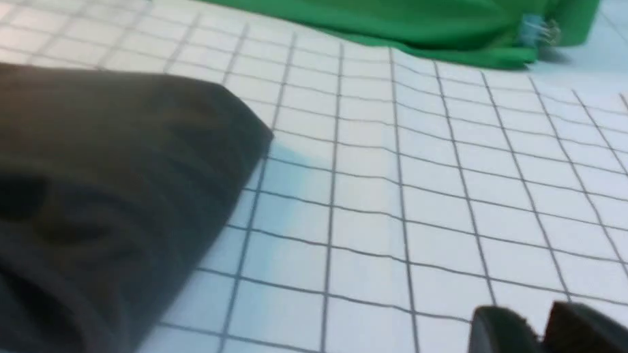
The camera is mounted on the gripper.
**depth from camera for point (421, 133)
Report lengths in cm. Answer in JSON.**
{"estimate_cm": 51.7}

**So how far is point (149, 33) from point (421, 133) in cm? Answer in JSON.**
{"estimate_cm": 26.1}

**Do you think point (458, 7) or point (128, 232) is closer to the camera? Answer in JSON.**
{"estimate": "point (128, 232)"}

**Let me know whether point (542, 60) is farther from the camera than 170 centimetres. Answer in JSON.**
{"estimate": false}

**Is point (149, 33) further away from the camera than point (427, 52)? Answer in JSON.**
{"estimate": false}

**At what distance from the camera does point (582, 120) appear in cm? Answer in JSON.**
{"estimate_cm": 60.6}

